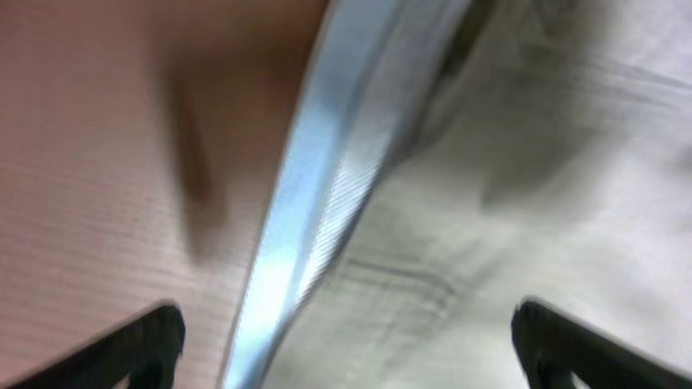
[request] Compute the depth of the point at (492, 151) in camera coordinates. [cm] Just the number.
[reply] 13.3
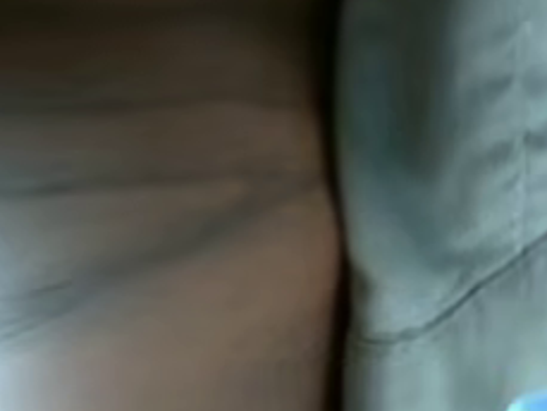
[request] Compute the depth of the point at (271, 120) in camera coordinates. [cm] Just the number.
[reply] 10.3
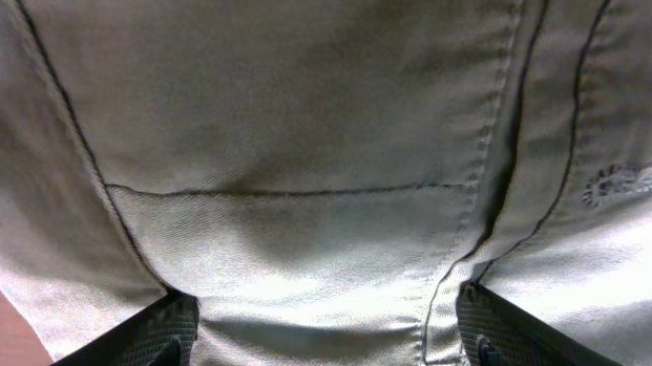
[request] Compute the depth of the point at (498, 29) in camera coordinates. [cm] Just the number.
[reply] 6.1
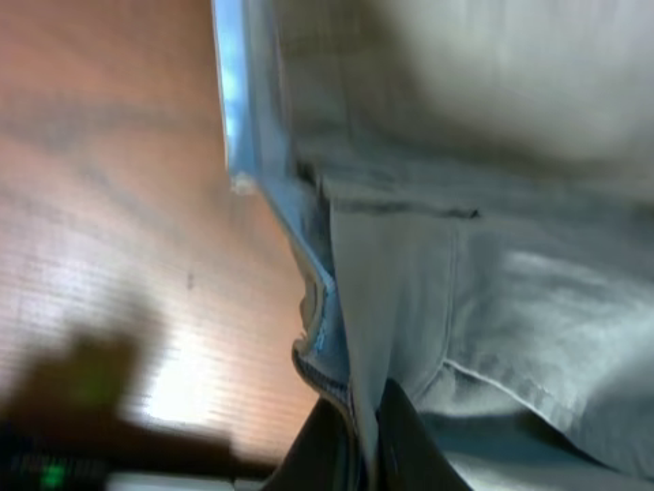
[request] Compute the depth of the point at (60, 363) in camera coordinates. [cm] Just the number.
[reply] 26.0
